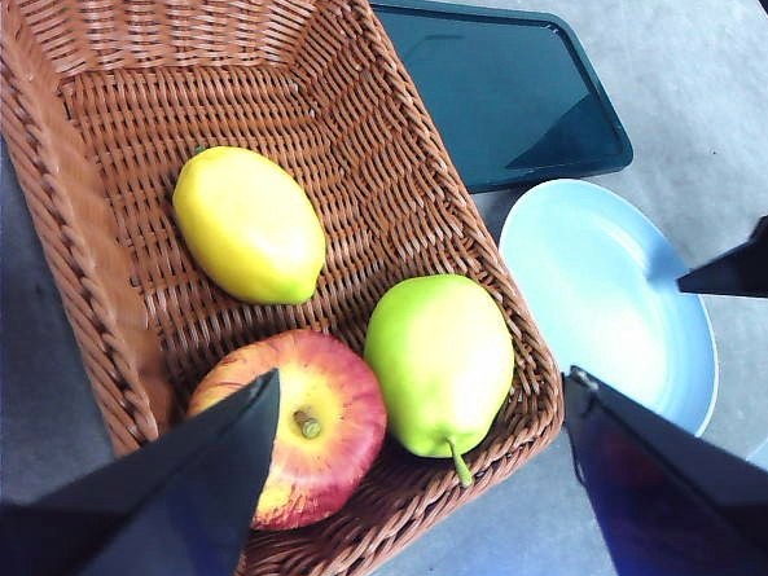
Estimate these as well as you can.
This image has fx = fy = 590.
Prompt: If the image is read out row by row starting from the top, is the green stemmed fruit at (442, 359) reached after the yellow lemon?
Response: yes

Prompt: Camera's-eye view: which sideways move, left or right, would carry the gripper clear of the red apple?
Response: right

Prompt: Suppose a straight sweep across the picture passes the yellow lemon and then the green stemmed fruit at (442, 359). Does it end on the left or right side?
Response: right

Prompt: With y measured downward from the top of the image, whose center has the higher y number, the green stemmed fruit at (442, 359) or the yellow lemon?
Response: the green stemmed fruit

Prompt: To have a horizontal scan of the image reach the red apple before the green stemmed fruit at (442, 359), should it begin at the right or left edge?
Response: left

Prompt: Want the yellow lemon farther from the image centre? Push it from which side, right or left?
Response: right

